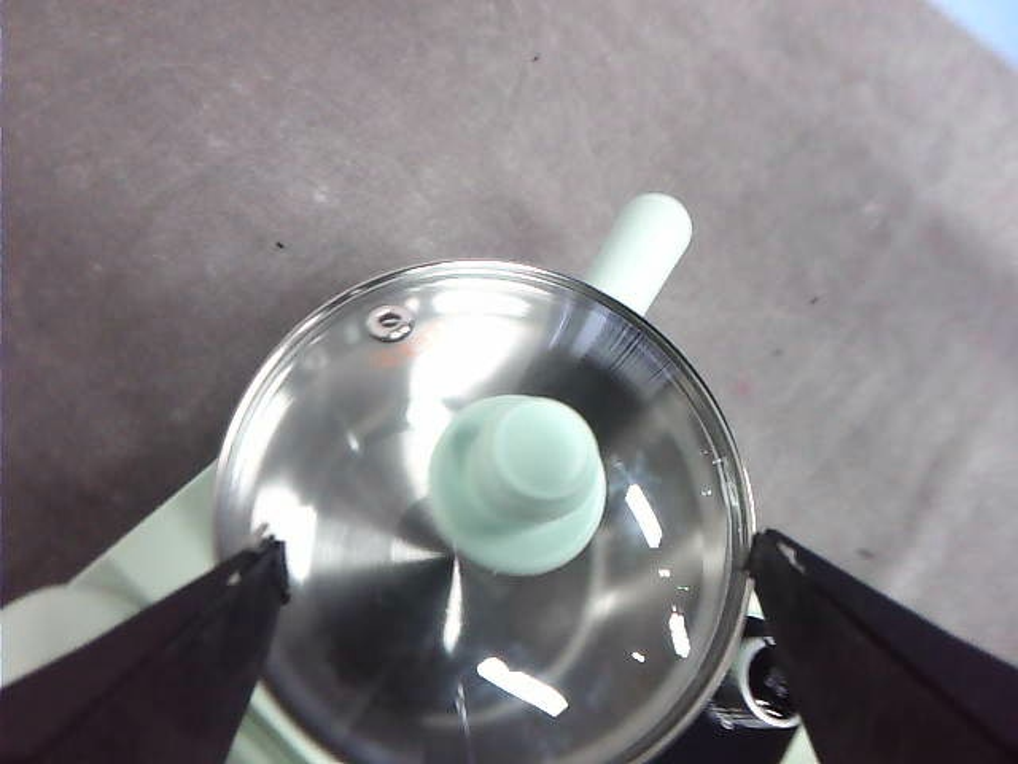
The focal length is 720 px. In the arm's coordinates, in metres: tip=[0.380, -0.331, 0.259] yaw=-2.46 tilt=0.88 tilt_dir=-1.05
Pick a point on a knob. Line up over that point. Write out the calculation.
Knob: at (517, 483)
Going straight down, the gripper lands at: (460, 647)
Offset right in the picture ~ 0.005 m
Offset up in the picture ~ 0.028 m
Picture right, in the arm's axes = (cos(yaw), sin(yaw)) = (cos(-2.46), sin(-2.46)) = (-0.777, -0.630)
Picture up, in the arm's axes = (-sin(yaw), cos(yaw)) = (0.630, -0.777)
Move = offset right * picture right + offset up * picture up = 0.005 * (-0.777, -0.630) + 0.028 * (0.630, -0.777) = (0.014, -0.025) m
Target = tip + move = (0.380, -0.331) + (0.014, -0.025) = (0.394, -0.356) m
Distance to move = sqrt(0.014**2 + (-0.025)**2) = 0.029 m
Already lined up (within 0.02 m)? 0.029 >= 0.02, so no
